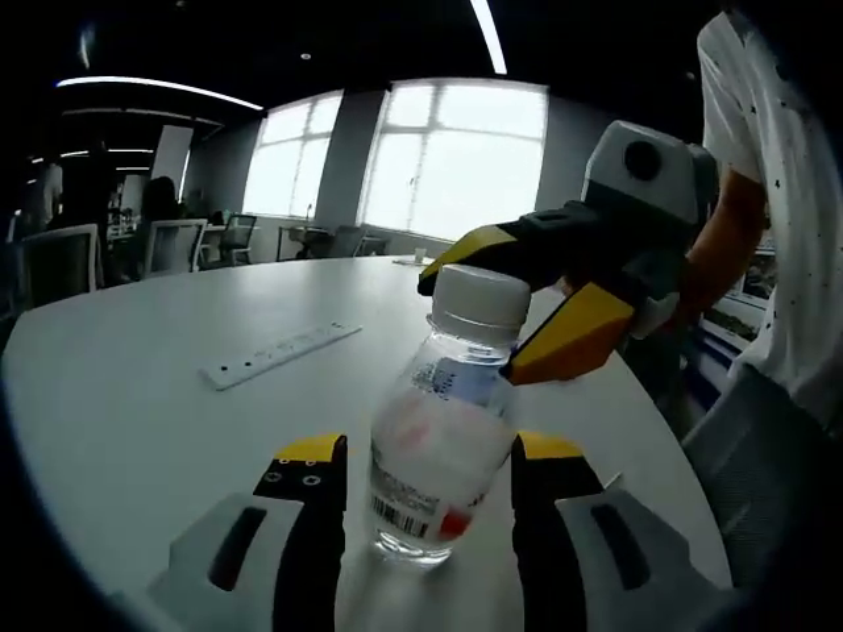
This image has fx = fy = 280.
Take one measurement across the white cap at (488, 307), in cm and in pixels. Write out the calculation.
Actual span ≈ 3.0 cm
Opposite edges: (434, 292), (524, 317)
Span in the image = √((524 − 434)² + (317 − 292)²) = 93 px
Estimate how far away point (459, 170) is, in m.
2.40
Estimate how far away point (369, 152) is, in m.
2.60
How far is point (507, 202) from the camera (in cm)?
231.8
